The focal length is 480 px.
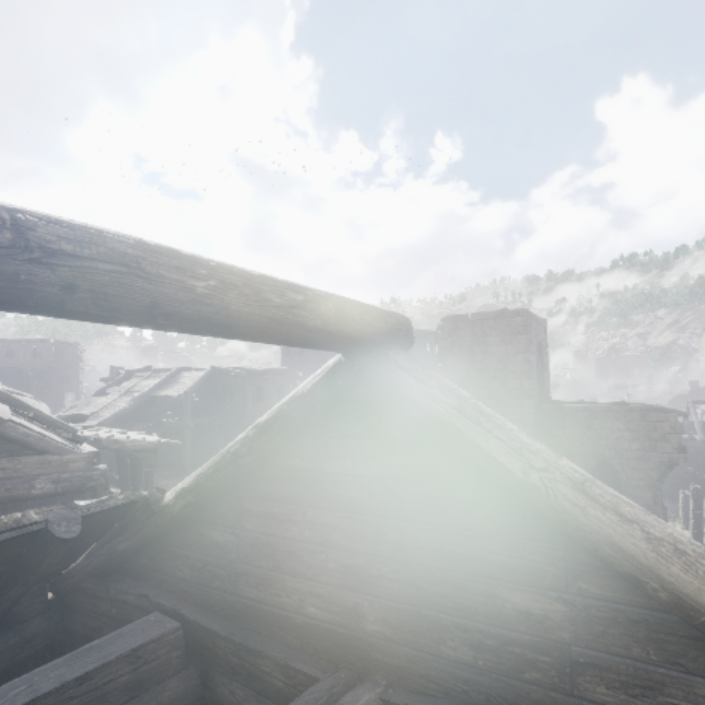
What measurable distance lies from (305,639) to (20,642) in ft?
12.5

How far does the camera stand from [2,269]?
1954mm

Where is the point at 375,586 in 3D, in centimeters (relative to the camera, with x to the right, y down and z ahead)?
(19, 183, 381)

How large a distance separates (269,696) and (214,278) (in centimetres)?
362

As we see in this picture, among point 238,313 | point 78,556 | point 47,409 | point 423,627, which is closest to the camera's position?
point 238,313

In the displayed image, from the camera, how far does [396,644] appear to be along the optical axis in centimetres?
367

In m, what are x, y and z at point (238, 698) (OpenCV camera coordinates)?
(-0.99, 3.03, 4.37)

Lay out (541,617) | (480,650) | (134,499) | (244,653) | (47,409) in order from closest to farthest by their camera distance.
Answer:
(541,617), (480,650), (244,653), (134,499), (47,409)

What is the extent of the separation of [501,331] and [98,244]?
21865 mm

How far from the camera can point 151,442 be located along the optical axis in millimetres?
16451

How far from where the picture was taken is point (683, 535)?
2732 millimetres

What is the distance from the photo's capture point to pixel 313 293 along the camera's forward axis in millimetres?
3335

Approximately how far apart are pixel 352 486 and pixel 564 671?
1.88 metres

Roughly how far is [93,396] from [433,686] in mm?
30916

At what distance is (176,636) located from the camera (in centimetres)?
457

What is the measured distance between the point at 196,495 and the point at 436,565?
2.50 meters

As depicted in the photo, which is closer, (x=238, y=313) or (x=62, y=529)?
(x=238, y=313)

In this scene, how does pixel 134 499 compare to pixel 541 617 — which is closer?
pixel 541 617

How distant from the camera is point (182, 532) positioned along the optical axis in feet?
16.9

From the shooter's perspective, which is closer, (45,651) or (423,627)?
(423,627)

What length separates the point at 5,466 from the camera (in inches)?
399

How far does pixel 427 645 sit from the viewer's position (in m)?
3.52

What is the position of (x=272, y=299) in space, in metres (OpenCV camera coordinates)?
(-0.48, -0.33, 3.00)
